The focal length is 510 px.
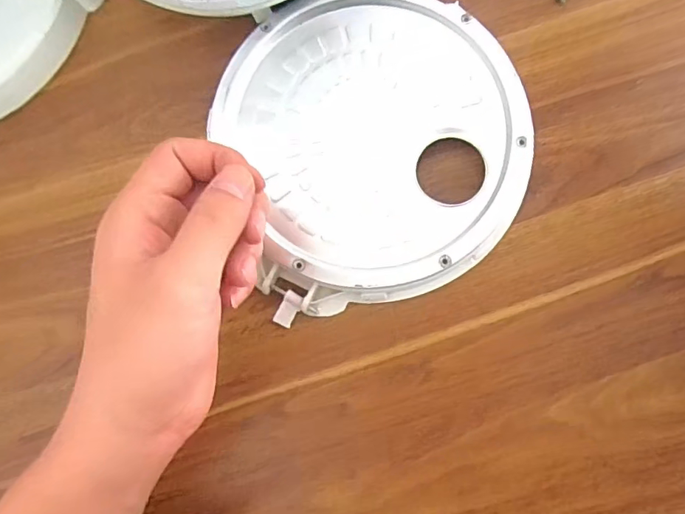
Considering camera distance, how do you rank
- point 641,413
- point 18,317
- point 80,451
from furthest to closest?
point 18,317, point 641,413, point 80,451

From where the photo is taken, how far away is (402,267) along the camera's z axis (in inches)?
11.50

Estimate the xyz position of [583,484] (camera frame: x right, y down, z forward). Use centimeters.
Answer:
(13.8, 13.0, 28.4)

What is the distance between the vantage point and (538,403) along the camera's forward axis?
291 millimetres

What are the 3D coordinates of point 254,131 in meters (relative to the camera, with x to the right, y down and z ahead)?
(-0.053, -0.077, 0.314)

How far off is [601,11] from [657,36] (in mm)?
39

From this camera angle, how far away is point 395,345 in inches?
12.07

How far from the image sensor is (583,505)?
0.282 metres

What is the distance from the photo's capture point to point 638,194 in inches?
11.77

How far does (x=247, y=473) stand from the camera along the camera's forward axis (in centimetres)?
30.4

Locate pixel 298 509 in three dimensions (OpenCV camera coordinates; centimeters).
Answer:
(-2.4, 14.5, 30.1)

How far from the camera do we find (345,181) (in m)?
0.312

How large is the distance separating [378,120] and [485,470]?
217 mm

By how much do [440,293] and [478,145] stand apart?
92 millimetres

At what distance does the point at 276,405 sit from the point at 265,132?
0.164 metres

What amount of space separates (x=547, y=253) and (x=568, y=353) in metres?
0.060

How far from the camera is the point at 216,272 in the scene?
215 millimetres

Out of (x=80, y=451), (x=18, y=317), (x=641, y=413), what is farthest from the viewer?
(x=18, y=317)

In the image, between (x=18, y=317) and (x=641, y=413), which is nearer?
(x=641, y=413)

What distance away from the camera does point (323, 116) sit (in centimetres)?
31.7

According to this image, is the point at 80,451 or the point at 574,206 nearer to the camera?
the point at 80,451

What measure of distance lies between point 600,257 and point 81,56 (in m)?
0.357

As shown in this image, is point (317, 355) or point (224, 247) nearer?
point (224, 247)
